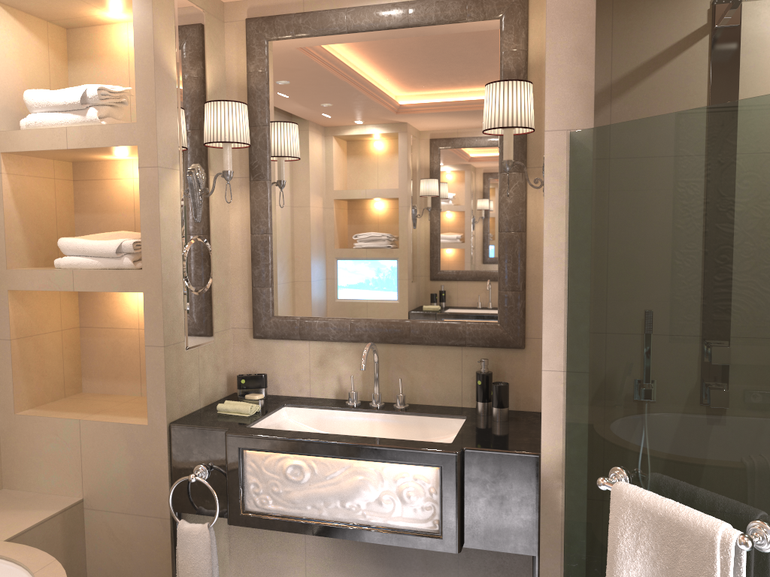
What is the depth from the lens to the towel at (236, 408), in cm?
256.8
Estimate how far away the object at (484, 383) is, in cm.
251.2
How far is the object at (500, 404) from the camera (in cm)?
243.0
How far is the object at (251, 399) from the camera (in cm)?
266.7
